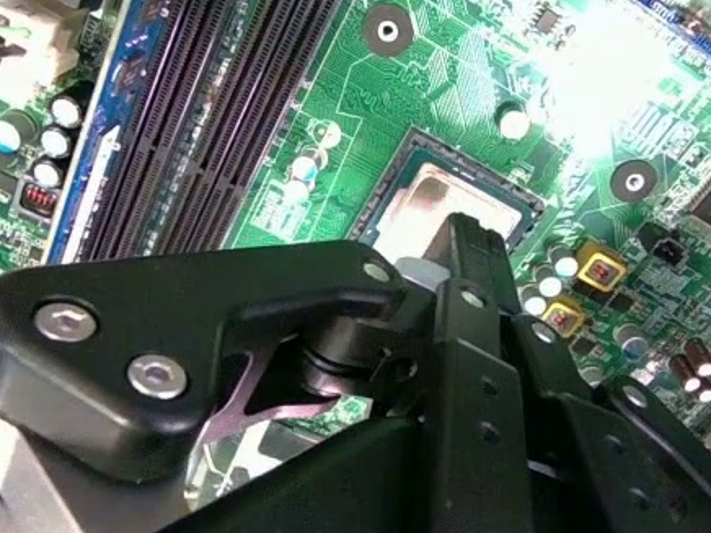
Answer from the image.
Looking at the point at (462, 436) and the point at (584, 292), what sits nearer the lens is the point at (462, 436).
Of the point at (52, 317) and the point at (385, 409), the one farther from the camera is the point at (385, 409).
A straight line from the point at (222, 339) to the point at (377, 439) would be 0.9 inches long.
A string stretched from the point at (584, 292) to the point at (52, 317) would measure 5.9 inches.
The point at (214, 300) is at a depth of 3.5 inches.
